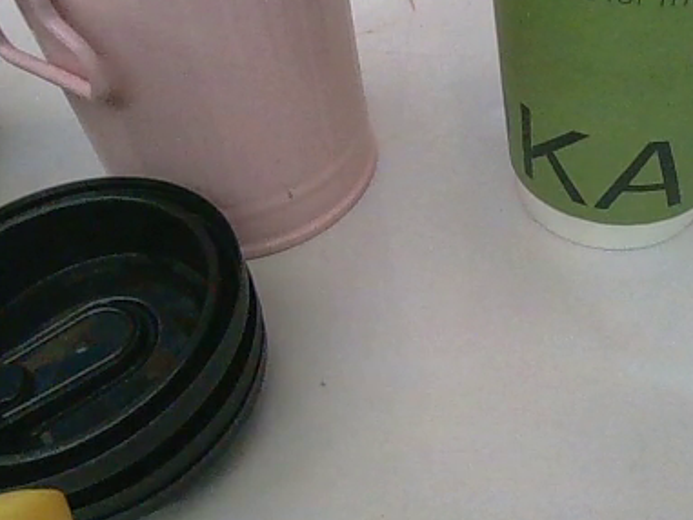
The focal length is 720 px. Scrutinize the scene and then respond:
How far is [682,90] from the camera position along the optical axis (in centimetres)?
16.1

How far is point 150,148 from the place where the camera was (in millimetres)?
201

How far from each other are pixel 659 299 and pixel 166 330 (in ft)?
0.446

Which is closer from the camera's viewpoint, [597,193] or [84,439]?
[84,439]

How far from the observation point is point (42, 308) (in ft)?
0.662

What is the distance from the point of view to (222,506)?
17.8 centimetres

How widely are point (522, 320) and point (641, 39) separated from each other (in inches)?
3.26

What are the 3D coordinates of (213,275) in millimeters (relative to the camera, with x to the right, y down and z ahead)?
(-31, 4, 172)

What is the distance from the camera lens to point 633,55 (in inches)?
6.13

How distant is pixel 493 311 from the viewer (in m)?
0.204

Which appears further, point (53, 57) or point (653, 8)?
point (53, 57)

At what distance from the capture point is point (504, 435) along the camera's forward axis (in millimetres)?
177

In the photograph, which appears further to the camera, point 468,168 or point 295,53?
point 468,168

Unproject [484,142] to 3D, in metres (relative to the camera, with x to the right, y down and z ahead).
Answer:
(0.050, -0.042, 0.254)

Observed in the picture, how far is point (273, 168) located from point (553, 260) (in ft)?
0.288

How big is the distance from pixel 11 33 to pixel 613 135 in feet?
0.990

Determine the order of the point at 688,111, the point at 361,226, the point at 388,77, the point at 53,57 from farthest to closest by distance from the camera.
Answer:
the point at 388,77
the point at 361,226
the point at 53,57
the point at 688,111

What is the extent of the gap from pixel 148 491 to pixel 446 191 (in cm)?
13.3

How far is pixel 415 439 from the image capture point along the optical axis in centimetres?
18.1

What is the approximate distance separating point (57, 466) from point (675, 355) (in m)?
0.151

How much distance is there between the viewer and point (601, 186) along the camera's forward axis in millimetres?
191

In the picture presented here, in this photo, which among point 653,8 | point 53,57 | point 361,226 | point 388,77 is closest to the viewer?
point 653,8

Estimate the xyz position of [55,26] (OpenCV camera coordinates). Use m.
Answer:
(-0.066, -0.053, 0.171)
